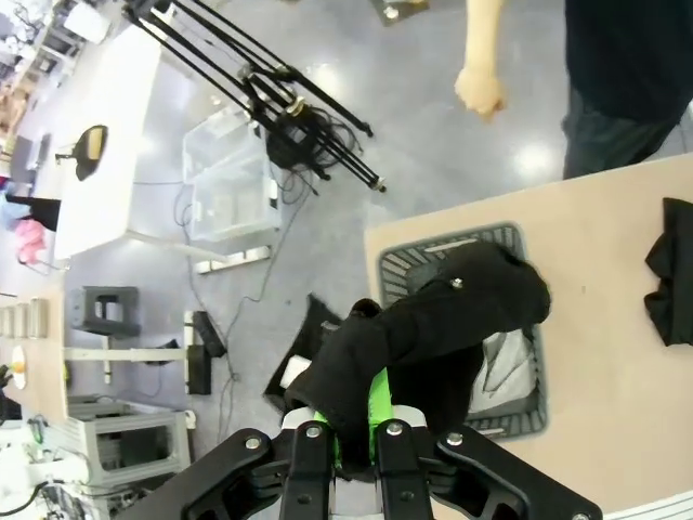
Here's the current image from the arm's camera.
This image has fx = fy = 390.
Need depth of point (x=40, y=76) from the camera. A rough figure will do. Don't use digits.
fifteen feet
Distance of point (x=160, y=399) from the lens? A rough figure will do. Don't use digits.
seven feet
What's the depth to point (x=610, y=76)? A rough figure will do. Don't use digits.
two feet
